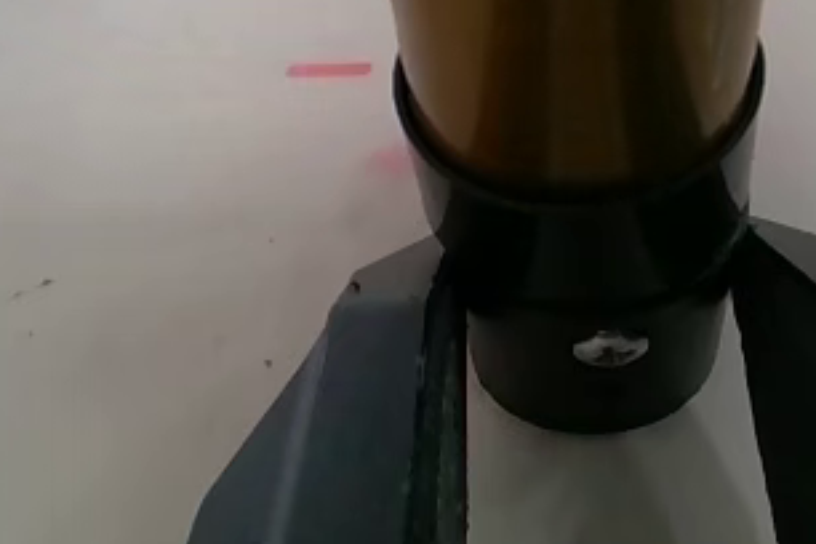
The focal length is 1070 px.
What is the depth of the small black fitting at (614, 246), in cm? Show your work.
Actual size ≈ 2.4 cm
Edges: (445, 252), (736, 243)
Size in the image = sqrt((736 - 445)^2 + (252 - 243)^2) = 291 px
Distance = focal length * actual size / size in the image = 1070 * 2.4 / 291 = 8.8 cm
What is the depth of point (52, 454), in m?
0.100
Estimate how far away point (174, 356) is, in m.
0.107
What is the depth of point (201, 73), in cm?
13.5
